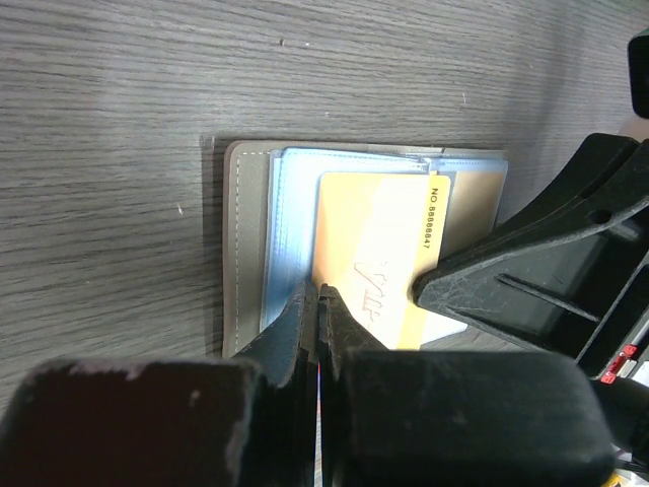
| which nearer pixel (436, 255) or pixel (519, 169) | Pixel (436, 255) |
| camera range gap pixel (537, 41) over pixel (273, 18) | 8.2 cm |
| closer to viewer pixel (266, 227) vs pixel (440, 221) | Pixel (266, 227) |
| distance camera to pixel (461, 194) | 18.4 cm |
